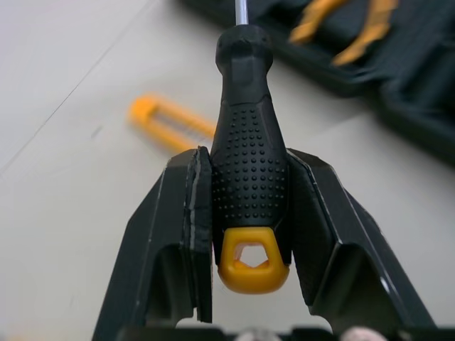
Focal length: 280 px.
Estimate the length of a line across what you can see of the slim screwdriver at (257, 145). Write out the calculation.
Actual size ~ 2.2 cm
Edge pixels: (211, 147), (284, 145)
Size in the image = sqrt((284 - 211)**2 + (147 - 145)**2) = 73 px
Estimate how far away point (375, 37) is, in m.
0.19
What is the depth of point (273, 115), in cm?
8.7
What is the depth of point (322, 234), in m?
0.06
